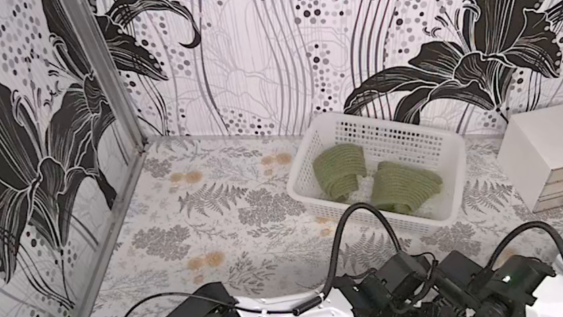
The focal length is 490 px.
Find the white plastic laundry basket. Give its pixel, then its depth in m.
(415, 173), 1.053 m
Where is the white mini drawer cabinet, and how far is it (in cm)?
(554, 157), 99.9 cm
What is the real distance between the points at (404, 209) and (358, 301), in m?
0.395
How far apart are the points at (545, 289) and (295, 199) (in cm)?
54.7
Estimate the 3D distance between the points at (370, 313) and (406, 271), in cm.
8.7
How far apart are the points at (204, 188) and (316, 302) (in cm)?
64.2
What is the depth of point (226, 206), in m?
1.103
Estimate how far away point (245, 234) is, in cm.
105.8
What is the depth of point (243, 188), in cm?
113.7
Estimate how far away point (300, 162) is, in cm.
106.1
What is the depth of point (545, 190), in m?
1.033
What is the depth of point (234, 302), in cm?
51.0
